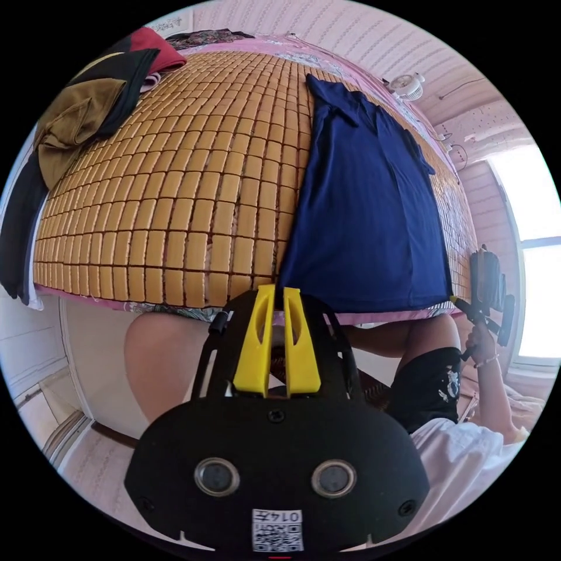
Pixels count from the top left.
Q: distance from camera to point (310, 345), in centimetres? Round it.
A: 8 centimetres
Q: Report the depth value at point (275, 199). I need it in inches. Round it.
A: 8 inches
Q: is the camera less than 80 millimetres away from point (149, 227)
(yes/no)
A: no
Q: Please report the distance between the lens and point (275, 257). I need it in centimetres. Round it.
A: 20 centimetres
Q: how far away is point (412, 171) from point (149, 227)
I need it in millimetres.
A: 633 millimetres
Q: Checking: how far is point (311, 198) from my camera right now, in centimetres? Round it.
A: 21 centimetres
